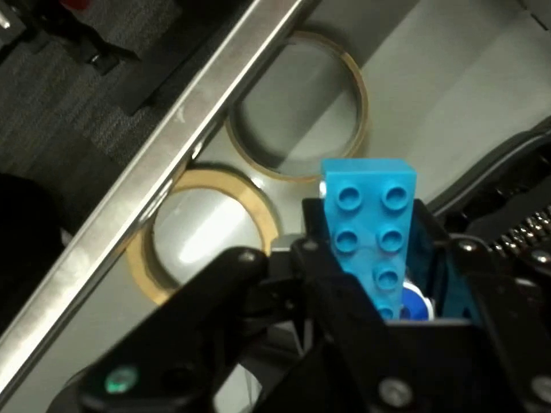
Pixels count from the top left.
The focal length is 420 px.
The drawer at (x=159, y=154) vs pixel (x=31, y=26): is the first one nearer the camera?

Yes.

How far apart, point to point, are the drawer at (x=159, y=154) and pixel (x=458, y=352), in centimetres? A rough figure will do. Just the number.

15

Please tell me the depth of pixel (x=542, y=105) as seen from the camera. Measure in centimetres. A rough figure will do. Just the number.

25

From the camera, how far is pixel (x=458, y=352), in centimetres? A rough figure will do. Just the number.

8

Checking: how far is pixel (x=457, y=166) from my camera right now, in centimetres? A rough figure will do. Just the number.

26

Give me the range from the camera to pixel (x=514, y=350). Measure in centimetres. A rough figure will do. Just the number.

7

